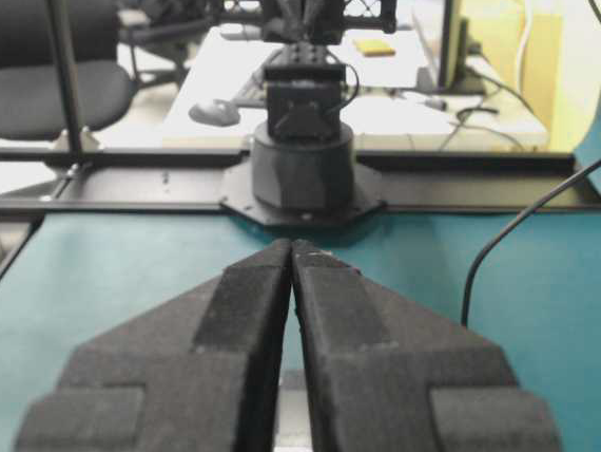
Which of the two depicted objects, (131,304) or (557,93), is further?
(557,93)

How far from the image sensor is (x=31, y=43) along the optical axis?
187.9 cm

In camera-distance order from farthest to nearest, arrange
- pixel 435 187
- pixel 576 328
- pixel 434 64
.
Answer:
pixel 434 64
pixel 435 187
pixel 576 328

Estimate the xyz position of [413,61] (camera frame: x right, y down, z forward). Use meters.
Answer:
(0.233, -0.337, 1.414)

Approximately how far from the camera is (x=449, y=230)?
686 mm

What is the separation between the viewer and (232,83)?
1.246 meters

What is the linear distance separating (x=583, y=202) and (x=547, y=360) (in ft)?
1.006

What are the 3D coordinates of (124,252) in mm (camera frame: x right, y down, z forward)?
(-166, 25, 650)

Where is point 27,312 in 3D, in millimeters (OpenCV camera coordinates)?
(-224, 71, 565)

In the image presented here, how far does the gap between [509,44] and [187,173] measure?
125.0 cm

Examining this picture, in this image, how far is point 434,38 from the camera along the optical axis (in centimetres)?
124.7

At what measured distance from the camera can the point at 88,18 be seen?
1832 millimetres

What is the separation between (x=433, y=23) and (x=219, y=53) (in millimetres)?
440

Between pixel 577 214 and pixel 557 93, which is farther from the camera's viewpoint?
pixel 557 93

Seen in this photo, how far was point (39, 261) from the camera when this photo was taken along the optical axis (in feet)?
2.070

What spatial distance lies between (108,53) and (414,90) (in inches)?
39.22

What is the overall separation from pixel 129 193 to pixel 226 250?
17.1 cm

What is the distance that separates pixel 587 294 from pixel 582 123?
1.172m

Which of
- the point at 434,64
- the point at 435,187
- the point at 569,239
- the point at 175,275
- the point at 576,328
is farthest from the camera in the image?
the point at 434,64

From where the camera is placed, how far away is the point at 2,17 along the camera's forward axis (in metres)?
1.827

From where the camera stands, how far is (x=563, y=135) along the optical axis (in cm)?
175.4

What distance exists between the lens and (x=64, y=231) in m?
0.679

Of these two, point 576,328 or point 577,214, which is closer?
point 576,328
